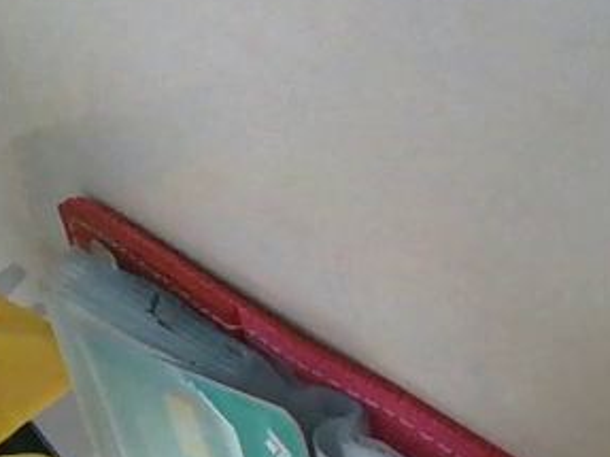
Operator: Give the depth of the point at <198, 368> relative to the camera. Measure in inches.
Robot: 4.4 inches from the camera.
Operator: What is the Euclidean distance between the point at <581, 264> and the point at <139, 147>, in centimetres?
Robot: About 8.0 centimetres, straight-line.
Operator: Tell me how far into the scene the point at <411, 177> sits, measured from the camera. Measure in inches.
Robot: 3.0 inches or so.
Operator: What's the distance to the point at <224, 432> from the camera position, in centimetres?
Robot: Roughly 10.9 centimetres from the viewpoint.
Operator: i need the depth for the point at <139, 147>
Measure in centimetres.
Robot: About 12.7 centimetres.
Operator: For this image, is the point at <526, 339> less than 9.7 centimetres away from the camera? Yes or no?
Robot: yes
